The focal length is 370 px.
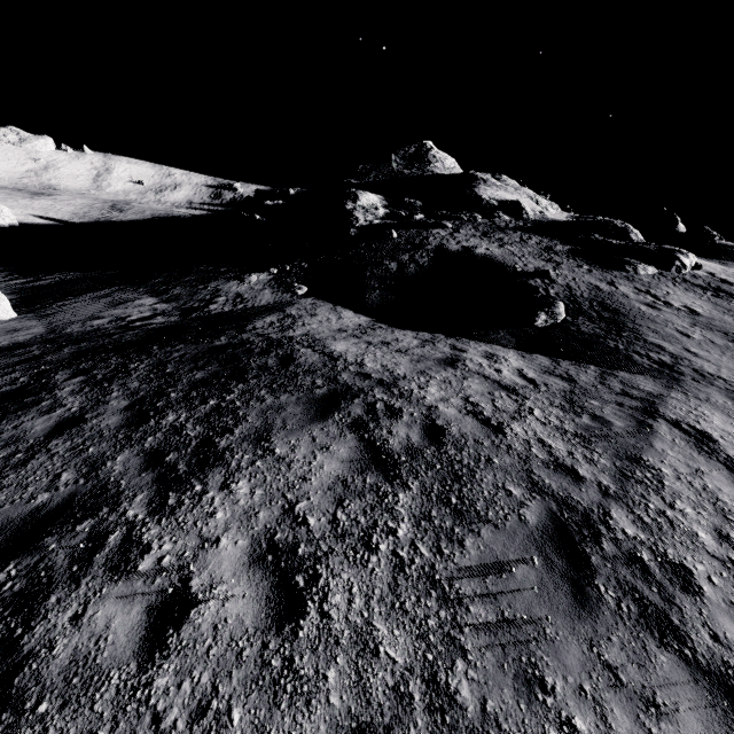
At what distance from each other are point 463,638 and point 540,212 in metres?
38.6

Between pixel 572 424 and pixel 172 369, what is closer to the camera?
pixel 572 424

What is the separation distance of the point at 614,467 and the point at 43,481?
787cm

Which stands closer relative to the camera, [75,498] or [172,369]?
[75,498]

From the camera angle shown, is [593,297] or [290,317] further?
[593,297]

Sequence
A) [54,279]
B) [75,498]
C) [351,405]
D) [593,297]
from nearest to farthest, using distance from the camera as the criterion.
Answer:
[75,498] < [351,405] < [593,297] < [54,279]

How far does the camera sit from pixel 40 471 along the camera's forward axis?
4.75m

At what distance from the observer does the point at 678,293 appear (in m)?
18.0

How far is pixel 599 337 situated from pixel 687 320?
18.0 ft

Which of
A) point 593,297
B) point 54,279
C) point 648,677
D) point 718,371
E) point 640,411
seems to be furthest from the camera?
point 54,279

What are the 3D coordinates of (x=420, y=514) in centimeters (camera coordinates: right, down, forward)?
(66, 182, 454)

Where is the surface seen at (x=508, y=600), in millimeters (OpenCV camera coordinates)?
(1404, 2314, 3639)

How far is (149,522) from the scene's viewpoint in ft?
13.3

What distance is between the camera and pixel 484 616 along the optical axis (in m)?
3.50

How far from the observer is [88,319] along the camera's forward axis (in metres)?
12.5

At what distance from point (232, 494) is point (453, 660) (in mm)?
2906

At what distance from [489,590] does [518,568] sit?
464 mm

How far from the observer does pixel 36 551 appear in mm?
3656

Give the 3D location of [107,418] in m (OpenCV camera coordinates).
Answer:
(-4.25, 0.84, 6.01)

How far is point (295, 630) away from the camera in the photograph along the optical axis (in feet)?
10.7

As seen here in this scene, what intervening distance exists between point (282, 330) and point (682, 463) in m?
9.67

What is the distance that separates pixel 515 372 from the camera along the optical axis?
9344 millimetres

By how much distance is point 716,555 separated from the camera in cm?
427
